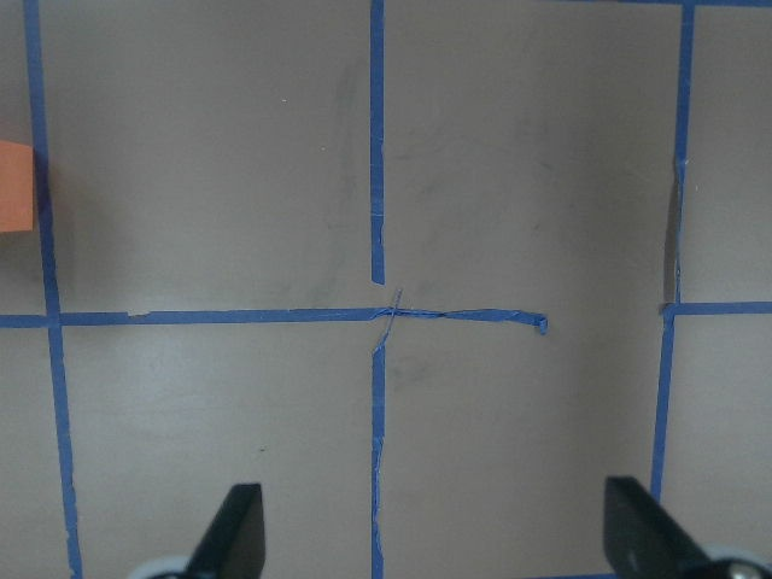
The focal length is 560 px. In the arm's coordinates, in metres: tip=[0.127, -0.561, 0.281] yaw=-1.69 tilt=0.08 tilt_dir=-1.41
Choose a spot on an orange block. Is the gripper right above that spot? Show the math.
Orange block: pixel (15, 156)
Spot straight below the gripper: (378, 337)
Error right in the image ≈ -0.247 m
Error up in the image ≈ 0.138 m
Image right, in the arm's axes = (cos(yaw), sin(yaw)) = (cos(-1.69), sin(-1.69)) = (-0.119, -0.993)
Image up, in the arm's axes = (-sin(yaw), cos(yaw)) = (0.993, -0.119)
Move = error right · image right + error up · image up = -0.247 · (-0.119, -0.993) + 0.138 · (0.993, -0.119) = (0.166, 0.229) m
New position = tip + move = (0.127, -0.561) + (0.166, 0.229) = (0.293, -0.332) m
Length of the move = √(0.166² + 0.229²) = 0.283 m
Lined up (within 0.02 m)? 0.283 ≥ 0.02, so no
